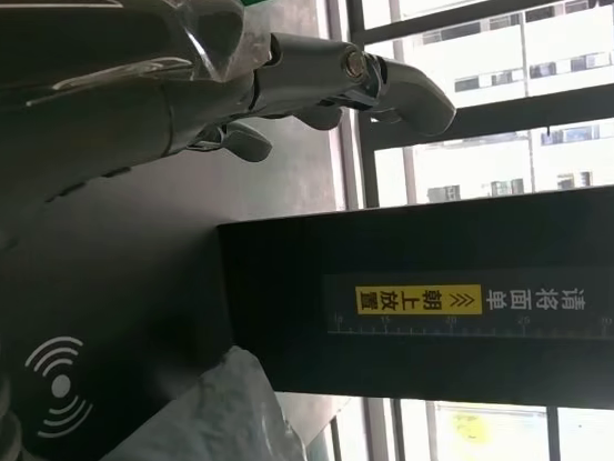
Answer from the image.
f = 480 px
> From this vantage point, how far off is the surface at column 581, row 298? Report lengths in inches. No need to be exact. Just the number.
10
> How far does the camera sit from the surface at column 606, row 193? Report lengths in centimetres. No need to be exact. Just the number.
24
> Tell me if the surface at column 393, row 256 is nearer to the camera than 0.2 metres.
Nope
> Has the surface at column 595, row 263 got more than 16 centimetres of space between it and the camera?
Yep
